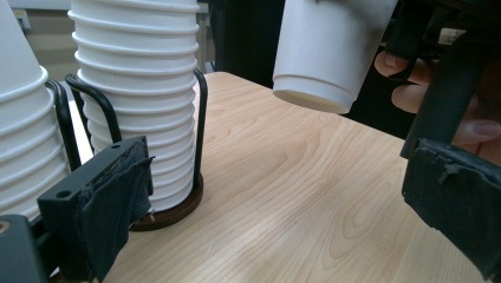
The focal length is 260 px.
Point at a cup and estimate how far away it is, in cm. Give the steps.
Pixel: (332, 30)
Edges: (279, 42), (372, 57)
Size in the image = √((372 − 279)² + (57 − 42)²) = 94 px
Actual size ≈ 6.1 cm
Distance from the camera = focal length × actual size ÷ size in the image = 260 × 6.1 ÷ 94 = 16.9 cm
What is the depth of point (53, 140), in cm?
15.3
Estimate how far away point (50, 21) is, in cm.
123.9
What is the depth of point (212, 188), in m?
0.288
